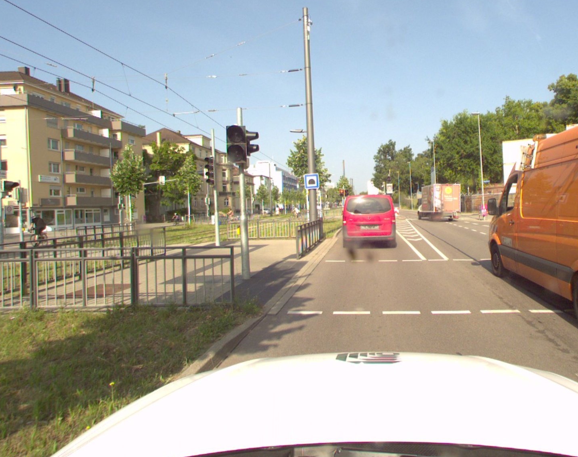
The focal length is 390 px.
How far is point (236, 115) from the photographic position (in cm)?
824

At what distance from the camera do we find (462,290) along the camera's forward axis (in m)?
6.52

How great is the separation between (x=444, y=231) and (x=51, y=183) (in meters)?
48.3

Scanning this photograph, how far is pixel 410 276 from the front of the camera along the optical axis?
7.98 metres

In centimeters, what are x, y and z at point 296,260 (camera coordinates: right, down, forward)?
(32, 86, 1083)

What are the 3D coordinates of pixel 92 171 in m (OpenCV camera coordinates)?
(-25.69, -7.85, 58.90)

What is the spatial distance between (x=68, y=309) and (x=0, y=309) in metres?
0.90

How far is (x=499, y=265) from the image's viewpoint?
24.1 feet

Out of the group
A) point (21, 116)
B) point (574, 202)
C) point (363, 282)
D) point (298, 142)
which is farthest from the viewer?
point (21, 116)

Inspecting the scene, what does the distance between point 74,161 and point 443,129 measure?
55979 mm

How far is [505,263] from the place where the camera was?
22.8 feet

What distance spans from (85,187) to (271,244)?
160ft

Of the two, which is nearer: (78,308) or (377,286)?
(78,308)

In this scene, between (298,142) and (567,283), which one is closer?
(567,283)

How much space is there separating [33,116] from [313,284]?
172ft

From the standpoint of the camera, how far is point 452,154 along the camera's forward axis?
58.2 meters

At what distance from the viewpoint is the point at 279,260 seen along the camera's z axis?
11119 mm

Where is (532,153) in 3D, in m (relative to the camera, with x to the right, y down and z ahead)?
(3.97, -1.19, 5.64)

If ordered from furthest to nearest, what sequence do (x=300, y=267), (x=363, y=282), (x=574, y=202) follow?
(x=300, y=267)
(x=363, y=282)
(x=574, y=202)

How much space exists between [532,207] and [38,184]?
180 feet

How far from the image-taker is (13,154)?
161 ft

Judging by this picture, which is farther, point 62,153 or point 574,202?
point 62,153

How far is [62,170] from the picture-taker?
53.7 meters
